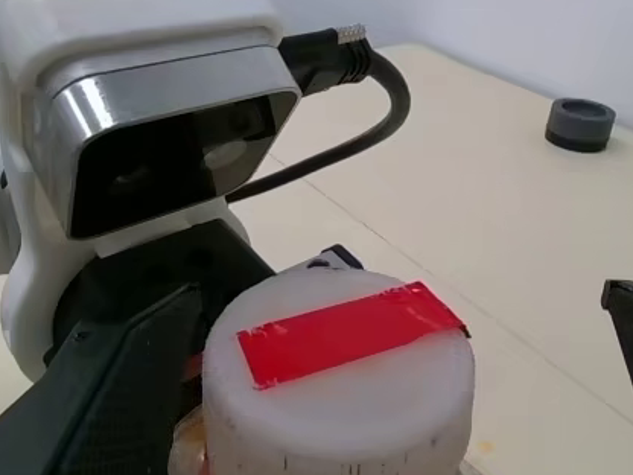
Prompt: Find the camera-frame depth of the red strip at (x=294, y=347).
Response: 3.5 in

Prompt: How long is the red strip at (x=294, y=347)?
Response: 1.3 in

